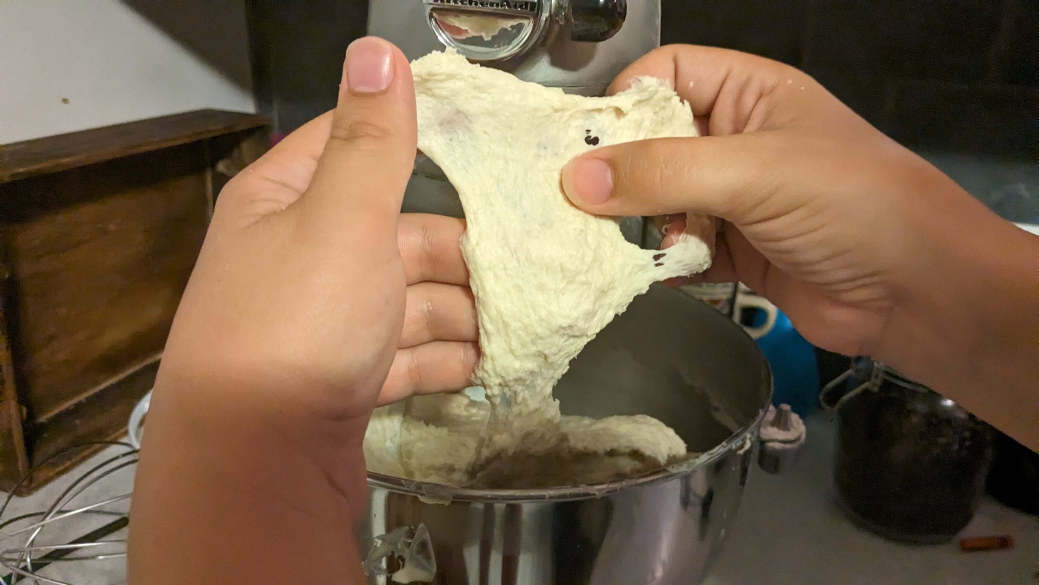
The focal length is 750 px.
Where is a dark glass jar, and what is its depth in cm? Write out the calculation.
Location: (908, 458)
Endpoints: (858, 365), (952, 537)
Span in the image = sqrt((952 - 858)**2 + (537 - 365)**2) = 196 px
Actual span ~ 14.5 cm
Depth = focal length * actual span / span in the image = 750 * 14.5 / 196 = 55.5 cm
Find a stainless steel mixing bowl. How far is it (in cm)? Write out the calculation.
Location: (621, 513)
Endpoints: (369, 582), (768, 367)
Span in the image = sqrt((768 - 369)**2 + (582 - 367)**2) = 453 px
Actual span ~ 22.6 cm
Depth = focal length * actual span / span in the image = 750 * 22.6 / 453 = 37.4 cm
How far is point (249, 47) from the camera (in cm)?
77.0
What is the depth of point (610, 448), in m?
0.497
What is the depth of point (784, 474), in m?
0.646
